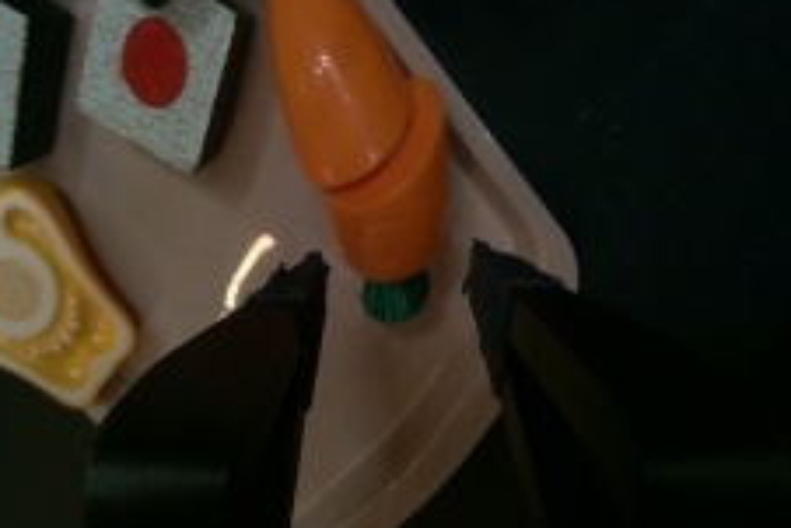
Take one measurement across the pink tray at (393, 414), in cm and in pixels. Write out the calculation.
True size ≈ 12.2 cm
Opposite edges: (112, 278), (416, 35)
Size in the image = √((416 - 112)² + (278 - 35)²) = 389 px
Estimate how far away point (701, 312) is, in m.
0.175
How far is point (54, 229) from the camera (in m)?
0.178
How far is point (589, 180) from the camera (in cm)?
17.1
